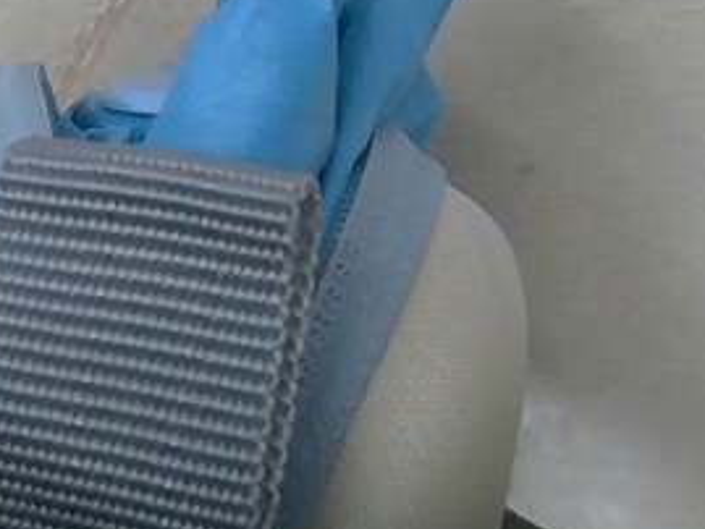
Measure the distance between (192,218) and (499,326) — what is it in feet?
0.10

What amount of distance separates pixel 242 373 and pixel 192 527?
0.43 inches

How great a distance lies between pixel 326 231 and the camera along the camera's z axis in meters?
0.09

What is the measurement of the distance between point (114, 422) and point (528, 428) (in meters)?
0.12

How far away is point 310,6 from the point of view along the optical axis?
99mm

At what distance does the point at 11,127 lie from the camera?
9.6 cm

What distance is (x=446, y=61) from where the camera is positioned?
175mm

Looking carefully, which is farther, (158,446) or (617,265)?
(617,265)

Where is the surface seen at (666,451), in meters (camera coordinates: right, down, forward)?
(0.047, 0.028, 0.185)

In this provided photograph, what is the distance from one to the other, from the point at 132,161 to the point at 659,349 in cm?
11.9

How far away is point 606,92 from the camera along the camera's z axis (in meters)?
0.17

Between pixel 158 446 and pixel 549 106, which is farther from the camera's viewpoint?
pixel 549 106

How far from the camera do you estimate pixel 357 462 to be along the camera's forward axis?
87 mm

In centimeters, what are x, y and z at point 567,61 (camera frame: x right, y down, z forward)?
(3.1, -3.0, 17.2)

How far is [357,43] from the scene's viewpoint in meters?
0.11

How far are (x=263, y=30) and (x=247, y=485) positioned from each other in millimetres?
39

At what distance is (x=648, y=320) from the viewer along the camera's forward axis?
180 mm

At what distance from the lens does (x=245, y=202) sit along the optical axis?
80mm

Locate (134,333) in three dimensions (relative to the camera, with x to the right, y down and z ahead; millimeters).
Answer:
(-15, 5, 79)

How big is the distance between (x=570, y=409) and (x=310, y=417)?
10.7cm
